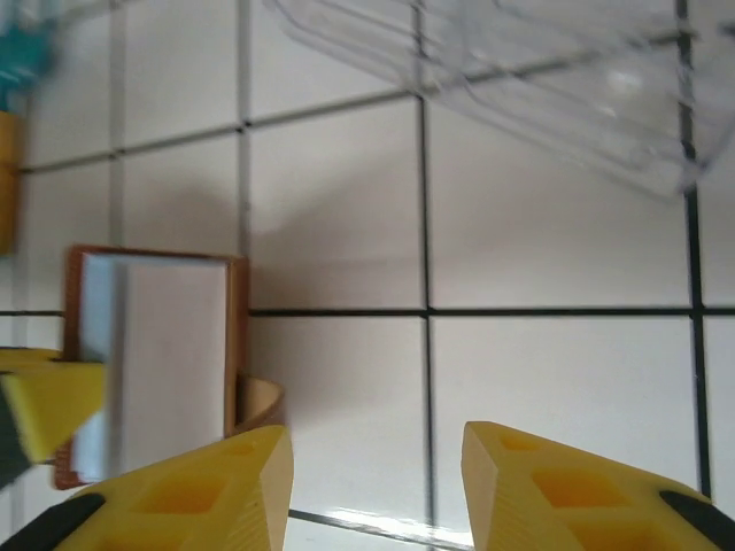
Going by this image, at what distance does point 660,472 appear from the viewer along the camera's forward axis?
6.42 inches

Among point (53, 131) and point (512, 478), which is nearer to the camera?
point (512, 478)

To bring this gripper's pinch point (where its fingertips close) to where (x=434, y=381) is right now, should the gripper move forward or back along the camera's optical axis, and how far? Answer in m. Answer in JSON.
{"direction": "forward", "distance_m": 0.105}

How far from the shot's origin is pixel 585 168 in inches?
6.93

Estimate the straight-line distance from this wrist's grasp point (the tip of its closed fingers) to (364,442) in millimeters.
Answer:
124

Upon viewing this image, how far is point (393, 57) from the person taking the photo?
20.9 centimetres

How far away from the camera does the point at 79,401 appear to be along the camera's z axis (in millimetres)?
176

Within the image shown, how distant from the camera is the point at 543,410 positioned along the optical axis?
0.590ft

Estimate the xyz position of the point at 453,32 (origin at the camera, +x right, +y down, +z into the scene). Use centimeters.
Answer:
(3.8, -10.8, 19.7)

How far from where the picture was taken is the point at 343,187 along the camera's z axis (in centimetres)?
21.8

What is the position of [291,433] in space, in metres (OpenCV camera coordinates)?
(-0.038, 0.076, 0.226)

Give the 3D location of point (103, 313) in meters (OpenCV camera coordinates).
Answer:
(-0.107, 0.014, 0.182)

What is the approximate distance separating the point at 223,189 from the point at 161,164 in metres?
0.051

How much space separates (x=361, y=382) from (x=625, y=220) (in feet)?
0.424

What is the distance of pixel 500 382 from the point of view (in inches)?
7.35

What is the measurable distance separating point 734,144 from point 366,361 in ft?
0.533

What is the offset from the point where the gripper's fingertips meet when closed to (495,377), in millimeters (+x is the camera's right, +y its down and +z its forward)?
(51, 6, 94)

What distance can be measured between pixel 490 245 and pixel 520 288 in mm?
22

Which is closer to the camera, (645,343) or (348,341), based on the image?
(645,343)

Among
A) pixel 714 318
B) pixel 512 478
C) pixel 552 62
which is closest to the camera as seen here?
pixel 512 478

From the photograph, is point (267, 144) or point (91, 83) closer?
point (267, 144)

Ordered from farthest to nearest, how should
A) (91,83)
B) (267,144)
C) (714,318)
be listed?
(91,83)
(267,144)
(714,318)

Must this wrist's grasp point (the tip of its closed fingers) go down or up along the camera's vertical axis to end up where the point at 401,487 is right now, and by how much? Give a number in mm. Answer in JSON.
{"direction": "down", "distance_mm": 58}

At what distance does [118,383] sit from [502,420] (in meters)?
0.157

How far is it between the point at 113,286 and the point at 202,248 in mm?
76

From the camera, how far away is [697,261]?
0.161 m

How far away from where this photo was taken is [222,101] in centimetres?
24.9
